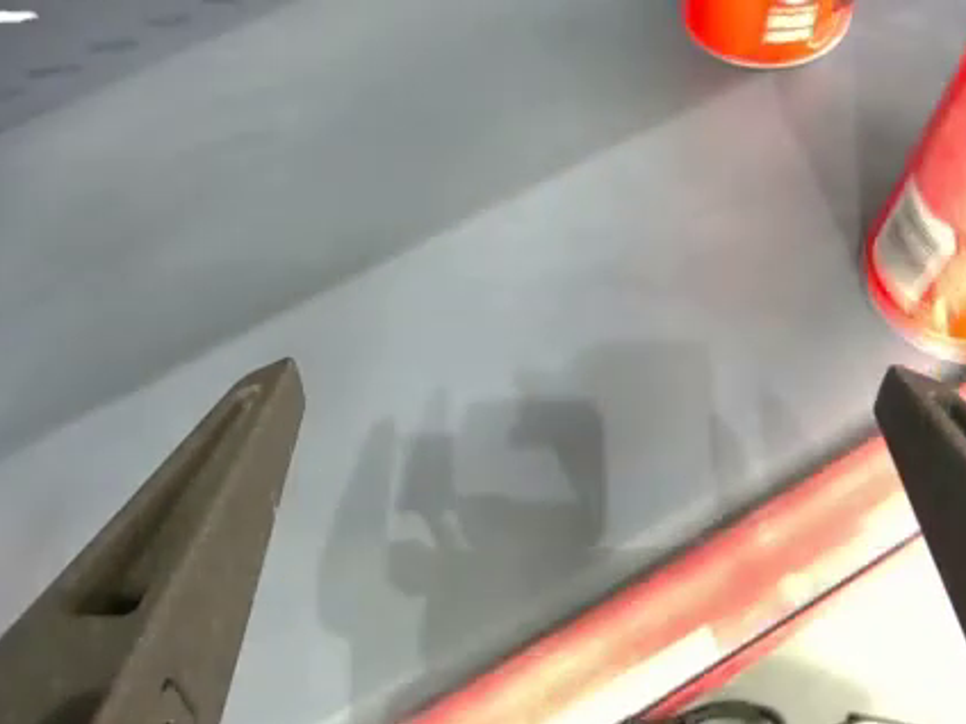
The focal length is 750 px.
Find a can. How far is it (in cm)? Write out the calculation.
Pixel: (764, 37)
Edges: (691, 34), (844, 34)
Size in the image = 844 - 691 = 153 px
True size: about 6.0 cm
Depth = focal length * true size / size in the image = 750 * 6.0 / 153 = 29.4 cm
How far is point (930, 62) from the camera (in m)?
0.297
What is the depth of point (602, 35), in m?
0.317
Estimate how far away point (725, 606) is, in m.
0.225
